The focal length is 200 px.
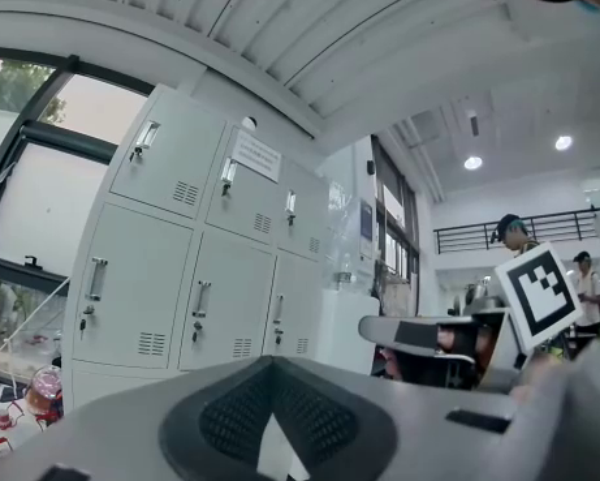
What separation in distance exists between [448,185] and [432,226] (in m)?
1.31

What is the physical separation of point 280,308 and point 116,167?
0.72 metres

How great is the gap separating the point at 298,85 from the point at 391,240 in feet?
9.61

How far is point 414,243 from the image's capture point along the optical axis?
179.35 inches

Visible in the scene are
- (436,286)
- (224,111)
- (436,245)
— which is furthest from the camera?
(436,245)

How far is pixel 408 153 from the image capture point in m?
4.55

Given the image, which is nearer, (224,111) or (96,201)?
(96,201)

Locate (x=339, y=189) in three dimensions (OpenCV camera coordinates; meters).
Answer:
(0.251, -0.325, 1.255)

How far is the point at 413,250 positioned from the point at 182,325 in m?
5.03

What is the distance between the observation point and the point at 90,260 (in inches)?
12.82

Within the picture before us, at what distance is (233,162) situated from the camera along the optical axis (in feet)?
2.21

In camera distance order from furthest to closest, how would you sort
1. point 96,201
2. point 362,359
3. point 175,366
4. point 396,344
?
point 362,359, point 175,366, point 96,201, point 396,344

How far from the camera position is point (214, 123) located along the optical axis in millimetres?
639

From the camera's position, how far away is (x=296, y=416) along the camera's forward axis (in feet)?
0.24

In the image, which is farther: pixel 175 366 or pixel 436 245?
pixel 436 245

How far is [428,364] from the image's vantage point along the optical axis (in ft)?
0.50

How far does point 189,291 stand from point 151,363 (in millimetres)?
234

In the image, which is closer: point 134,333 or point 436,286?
point 134,333

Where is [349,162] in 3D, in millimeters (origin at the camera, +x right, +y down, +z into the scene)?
(595, -926, 2284)

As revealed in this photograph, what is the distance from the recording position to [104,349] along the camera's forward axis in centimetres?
30.5

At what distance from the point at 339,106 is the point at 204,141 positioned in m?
1.59

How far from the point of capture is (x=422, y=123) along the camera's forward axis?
379.4 cm

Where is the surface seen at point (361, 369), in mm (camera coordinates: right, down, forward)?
(363, 711, 963)
